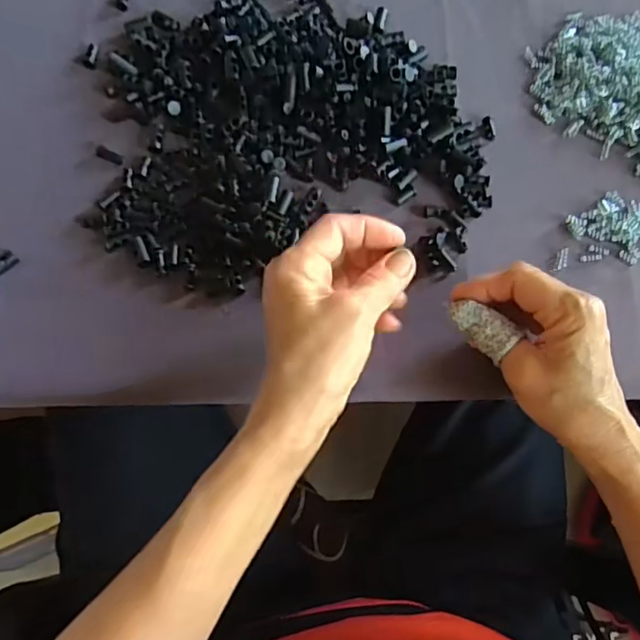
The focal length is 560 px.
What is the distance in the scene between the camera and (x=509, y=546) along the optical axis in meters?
0.385

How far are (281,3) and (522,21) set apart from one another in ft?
0.601

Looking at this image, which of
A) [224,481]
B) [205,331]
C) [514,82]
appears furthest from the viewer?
[514,82]

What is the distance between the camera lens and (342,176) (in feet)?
1.311

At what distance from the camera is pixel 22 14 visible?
477mm

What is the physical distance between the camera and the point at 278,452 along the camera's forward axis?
0.862 feet

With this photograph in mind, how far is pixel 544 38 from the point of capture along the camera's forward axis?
43.6 cm

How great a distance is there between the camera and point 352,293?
28.1 cm

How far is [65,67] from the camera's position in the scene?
459mm

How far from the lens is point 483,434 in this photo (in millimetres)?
409

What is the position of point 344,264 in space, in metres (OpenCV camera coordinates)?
(0.017, -0.030, 0.329)

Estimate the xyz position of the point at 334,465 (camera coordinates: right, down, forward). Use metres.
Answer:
(0.030, 0.237, 0.889)

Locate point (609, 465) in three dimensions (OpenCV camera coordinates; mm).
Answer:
(154, 78, 271)

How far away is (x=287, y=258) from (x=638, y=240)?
0.246m

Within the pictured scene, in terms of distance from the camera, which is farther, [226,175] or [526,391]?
[226,175]

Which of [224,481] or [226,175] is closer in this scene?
[224,481]

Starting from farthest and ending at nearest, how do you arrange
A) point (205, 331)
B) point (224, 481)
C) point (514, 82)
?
point (514, 82) → point (205, 331) → point (224, 481)

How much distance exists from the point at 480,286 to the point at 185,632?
0.755 feet

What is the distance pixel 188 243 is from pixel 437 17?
25.9 cm

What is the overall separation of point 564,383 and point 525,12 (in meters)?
0.323

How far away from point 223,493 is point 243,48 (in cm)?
30.6

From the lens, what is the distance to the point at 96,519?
0.435 metres

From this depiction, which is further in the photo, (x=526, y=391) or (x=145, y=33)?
(x=145, y=33)
